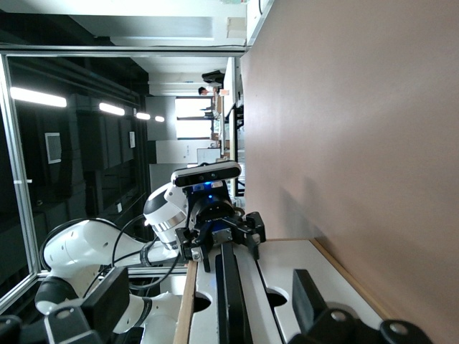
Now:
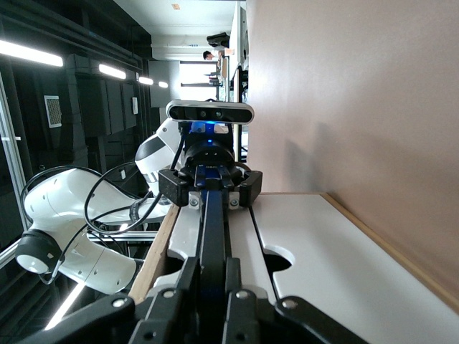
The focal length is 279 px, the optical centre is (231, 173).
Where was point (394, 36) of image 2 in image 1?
[353, 131]
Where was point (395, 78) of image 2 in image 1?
[356, 160]
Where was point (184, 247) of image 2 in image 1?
[208, 289]
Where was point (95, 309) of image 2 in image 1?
on the gripper
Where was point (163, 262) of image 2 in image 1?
[193, 302]
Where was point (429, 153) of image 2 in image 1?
[379, 219]
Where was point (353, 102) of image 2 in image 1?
[330, 170]
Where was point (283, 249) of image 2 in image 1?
[281, 289]
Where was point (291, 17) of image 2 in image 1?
[280, 85]
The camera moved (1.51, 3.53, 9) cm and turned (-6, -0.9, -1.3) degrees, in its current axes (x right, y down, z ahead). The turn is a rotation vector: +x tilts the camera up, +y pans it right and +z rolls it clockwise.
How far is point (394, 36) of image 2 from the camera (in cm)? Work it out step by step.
In image 1: (353, 131)
Lens distortion: small
Without the rotation = (353, 131) rotated by (6, 0.9, 1.3) degrees = (362, 103)
Disparity in y = 103 − 36 = 67 px
Pixels from centre = 103 − 173 = -70 px
Depth = (focal length × move down − pixels from centre × move ahead) ÷ disparity = (279 × 3.53 − (-70) × 9) ÷ 67 = (984.87 − (-630)) ÷ 67 = 1614.87 ÷ 67 = 24.1 cm
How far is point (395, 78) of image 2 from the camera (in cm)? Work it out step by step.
In image 1: (356, 160)
Lens distortion: small
Without the rotation = (356, 160) rotated by (6, 0.9, 1.3) degrees = (363, 133)
Disparity in y = 133 − 78 = 55 px
Pixels from centre = 133 − 173 = -40 px
Depth = (focal length × move down − pixels from centre × move ahead) ÷ disparity = (279 × 3.53 − (-40) × 9) ÷ 55 = (984.87 − (-360)) ÷ 55 = 1344.87 ÷ 55 = 24.5 cm
